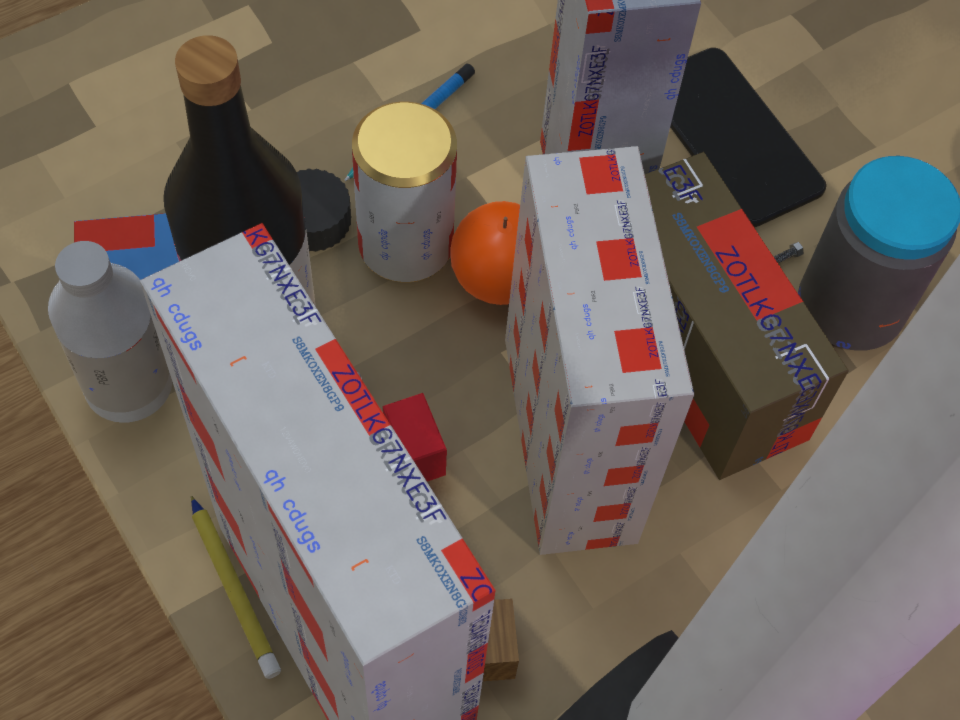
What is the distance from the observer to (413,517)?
596mm

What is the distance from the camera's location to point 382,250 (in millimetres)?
966

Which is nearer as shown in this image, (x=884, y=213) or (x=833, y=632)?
(x=833, y=632)

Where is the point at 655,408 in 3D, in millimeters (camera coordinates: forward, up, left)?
(740, -25, -89)

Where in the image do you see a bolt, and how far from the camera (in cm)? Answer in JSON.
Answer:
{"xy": [790, 252], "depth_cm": 101.6}

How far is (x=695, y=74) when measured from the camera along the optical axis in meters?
1.08

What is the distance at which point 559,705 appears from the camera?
867 mm

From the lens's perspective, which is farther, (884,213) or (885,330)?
(885,330)

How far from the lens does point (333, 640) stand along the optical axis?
0.62 meters

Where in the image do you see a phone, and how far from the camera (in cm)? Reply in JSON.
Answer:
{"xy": [742, 139], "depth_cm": 105.9}

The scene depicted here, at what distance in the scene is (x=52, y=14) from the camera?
6.133 ft

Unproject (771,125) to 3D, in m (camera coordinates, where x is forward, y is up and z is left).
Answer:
(1.066, 0.172, -0.214)

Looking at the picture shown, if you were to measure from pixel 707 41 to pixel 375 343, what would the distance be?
0.36 metres

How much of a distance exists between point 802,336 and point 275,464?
0.39 meters

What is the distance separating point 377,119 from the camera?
0.91 m

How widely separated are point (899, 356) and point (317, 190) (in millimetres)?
627

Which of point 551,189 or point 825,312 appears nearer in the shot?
point 551,189

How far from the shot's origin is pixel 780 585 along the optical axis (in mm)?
509

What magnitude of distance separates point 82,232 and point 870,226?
51.2 cm
